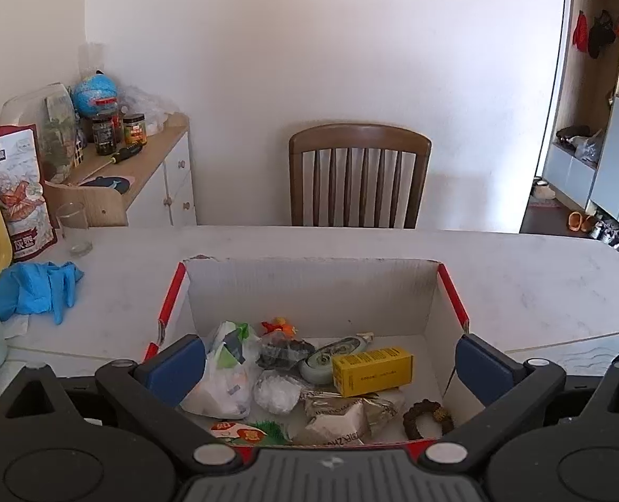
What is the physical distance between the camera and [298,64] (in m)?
1.12

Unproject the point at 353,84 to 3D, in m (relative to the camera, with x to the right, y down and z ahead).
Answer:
(0.134, -0.525, 1.165)

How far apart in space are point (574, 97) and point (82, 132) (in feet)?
10.92

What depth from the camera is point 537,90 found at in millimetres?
1182

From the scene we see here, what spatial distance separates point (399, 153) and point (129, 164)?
81.3 cm

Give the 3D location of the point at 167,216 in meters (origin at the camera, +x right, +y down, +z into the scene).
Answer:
(-0.372, -0.089, 0.992)

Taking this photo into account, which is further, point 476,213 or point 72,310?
point 476,213

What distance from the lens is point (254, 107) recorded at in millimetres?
1188

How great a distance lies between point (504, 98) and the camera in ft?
3.94

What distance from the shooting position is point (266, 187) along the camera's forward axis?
52.52 inches

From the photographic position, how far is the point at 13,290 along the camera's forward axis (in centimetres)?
44.6

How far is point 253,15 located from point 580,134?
9.188ft

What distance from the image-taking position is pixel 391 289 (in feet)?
1.39

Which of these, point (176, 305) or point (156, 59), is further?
point (156, 59)

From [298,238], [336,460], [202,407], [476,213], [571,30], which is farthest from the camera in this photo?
[571,30]

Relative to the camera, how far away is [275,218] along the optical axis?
1399mm

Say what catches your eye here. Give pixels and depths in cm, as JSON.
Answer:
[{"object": "red-edged cardboard box", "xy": [309, 285], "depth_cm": 42.3}, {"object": "pale marble table", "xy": [547, 272], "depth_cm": 58.2}, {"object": "rectangular yellow carton", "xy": [372, 371], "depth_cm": 34.6}]

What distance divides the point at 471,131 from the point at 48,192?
1.28 metres
